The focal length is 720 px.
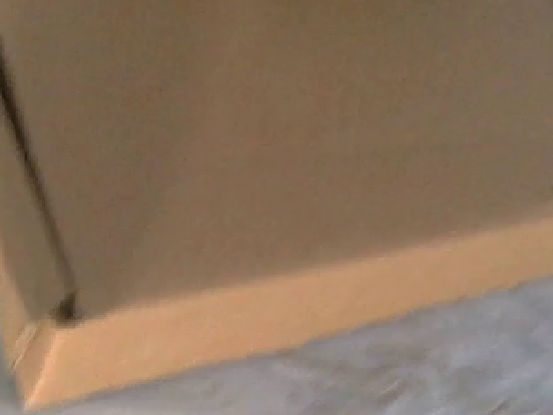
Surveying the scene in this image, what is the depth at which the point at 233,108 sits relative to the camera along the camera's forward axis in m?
0.16

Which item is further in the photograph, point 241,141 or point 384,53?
point 384,53

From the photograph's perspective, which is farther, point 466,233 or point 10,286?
point 466,233

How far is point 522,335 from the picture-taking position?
9.25 inches

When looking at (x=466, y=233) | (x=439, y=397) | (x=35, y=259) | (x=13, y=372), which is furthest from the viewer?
(x=439, y=397)

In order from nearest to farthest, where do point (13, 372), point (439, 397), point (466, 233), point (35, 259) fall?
point (35, 259) < point (13, 372) < point (466, 233) < point (439, 397)

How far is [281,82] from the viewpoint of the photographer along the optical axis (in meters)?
0.17

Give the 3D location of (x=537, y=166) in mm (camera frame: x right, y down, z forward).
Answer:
(72, -11, 204)

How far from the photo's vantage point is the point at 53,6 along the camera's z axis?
0.15m

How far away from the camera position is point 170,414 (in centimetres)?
16.4

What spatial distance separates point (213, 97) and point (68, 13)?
1.35 inches

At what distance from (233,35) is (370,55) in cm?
3.9

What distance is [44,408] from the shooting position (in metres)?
0.15

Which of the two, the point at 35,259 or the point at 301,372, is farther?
the point at 301,372

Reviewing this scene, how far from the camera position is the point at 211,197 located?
145 millimetres

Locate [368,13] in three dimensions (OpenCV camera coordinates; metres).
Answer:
(0.024, -0.050, 0.196)

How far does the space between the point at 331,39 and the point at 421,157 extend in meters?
0.04

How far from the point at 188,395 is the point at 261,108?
7.0cm

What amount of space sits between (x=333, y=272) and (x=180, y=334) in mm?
36

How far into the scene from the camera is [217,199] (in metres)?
0.14

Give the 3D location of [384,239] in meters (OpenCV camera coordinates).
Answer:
(0.024, 0.007, 0.164)

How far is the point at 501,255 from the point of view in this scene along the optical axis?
20.5cm

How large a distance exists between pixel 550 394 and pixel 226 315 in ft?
0.44
